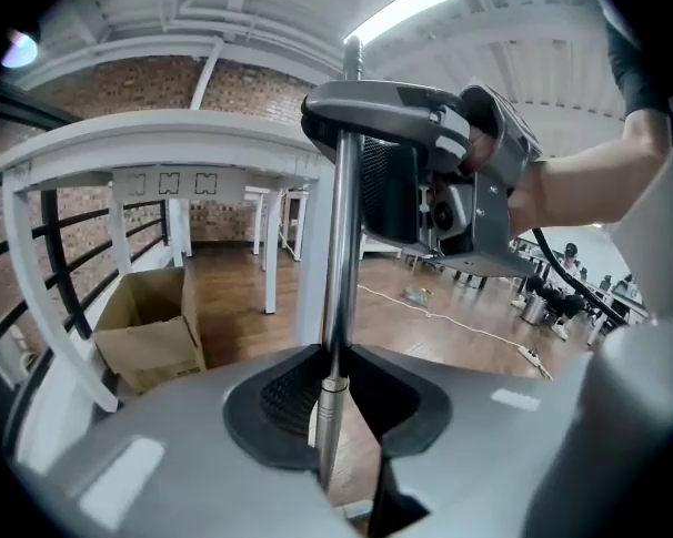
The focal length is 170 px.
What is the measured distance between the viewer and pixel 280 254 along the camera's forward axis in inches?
75.78

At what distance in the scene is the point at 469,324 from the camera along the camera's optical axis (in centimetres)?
112.9

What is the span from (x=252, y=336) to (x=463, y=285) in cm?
256.9

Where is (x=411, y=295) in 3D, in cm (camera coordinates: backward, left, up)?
(-142.8, -67.4, -23.9)

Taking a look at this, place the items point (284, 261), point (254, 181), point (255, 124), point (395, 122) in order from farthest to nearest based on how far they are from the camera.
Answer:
point (284, 261) > point (254, 181) > point (255, 124) > point (395, 122)

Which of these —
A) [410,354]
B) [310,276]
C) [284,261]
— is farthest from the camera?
[284,261]

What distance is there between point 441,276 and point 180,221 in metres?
3.302

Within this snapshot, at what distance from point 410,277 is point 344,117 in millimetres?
2096

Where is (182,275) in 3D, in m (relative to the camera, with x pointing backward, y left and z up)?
(-0.616, 0.718, -0.031)

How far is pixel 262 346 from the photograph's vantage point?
0.690m

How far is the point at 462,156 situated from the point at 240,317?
1.028 metres

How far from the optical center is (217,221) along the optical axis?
5.423ft

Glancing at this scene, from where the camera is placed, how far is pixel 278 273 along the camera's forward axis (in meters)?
1.438

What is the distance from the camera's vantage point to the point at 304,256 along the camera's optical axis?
378 millimetres

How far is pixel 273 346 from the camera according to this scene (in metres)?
0.708

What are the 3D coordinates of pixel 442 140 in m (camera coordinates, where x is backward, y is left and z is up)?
(-0.090, -0.075, 0.091)

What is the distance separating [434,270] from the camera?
253.2 centimetres

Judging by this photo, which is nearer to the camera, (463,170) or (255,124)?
(463,170)

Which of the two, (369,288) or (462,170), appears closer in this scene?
(462,170)

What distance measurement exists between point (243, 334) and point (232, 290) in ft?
1.513

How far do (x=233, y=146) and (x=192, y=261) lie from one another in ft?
5.402

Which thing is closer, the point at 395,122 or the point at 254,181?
the point at 395,122

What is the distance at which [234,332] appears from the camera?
725 millimetres
